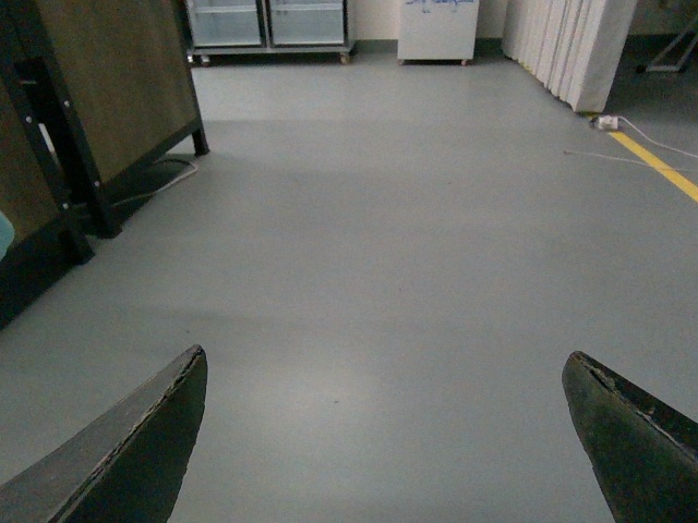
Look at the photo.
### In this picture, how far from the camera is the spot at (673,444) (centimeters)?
The camera is 7.0 cm from the spot at (673,444).

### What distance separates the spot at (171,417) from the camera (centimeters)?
About 8.1 cm from the camera.

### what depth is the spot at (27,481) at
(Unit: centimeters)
Looks like 6.1 cm.

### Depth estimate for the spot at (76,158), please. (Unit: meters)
Approximately 1.037 m.

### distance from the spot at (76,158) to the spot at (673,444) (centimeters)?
Estimated: 123.3 cm.

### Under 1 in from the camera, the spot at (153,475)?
no

